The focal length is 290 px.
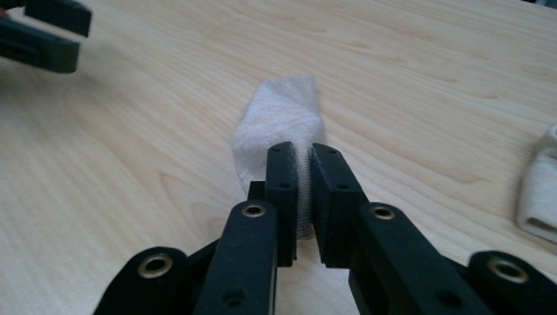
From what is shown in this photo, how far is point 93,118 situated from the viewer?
206 mm

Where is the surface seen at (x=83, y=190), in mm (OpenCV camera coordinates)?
(-114, 20, 166)

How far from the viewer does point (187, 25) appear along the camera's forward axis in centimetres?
30.1

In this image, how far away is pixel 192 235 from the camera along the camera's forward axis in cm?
14.9

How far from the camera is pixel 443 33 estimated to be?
0.983 ft

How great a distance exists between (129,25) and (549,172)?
1.218 ft

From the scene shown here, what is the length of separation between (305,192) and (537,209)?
13.4 cm

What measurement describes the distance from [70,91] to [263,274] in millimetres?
251

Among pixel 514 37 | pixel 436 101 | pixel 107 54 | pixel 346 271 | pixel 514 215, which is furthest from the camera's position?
pixel 514 37

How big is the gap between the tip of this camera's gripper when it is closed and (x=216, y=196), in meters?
0.070

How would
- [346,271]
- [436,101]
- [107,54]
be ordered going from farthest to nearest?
[107,54] > [436,101] > [346,271]

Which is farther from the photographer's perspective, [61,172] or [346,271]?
[61,172]

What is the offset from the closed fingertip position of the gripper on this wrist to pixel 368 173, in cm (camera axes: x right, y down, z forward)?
(4.7, 0.4, 6.5)

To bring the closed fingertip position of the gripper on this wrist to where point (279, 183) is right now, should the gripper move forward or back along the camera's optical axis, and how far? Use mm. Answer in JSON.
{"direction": "back", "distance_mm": 33}

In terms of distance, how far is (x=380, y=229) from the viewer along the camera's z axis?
6.4 cm

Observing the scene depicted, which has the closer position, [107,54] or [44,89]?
[44,89]

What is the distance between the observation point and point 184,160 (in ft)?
0.596

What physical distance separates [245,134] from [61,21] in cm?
20.5

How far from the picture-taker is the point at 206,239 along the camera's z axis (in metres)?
0.148

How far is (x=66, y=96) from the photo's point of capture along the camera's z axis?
0.223 m

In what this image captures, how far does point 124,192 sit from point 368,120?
169 mm

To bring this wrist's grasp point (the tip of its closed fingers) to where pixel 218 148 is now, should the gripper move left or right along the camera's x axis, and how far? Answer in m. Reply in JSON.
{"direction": "left", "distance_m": 0.048}

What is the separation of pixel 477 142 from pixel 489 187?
0.127ft

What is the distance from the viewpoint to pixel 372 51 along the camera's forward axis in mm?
272

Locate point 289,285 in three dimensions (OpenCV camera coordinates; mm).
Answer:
(5, 60, 134)

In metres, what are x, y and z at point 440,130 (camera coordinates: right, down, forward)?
(0.116, -0.019, 0.203)

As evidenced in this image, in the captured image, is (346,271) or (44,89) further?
(44,89)
